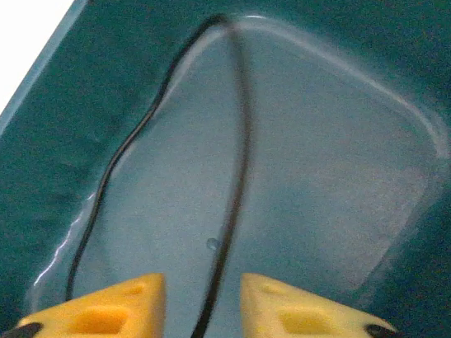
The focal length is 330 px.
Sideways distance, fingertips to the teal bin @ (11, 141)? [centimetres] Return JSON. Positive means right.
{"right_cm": -7.1}

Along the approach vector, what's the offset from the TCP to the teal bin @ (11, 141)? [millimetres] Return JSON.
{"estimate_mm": 42}

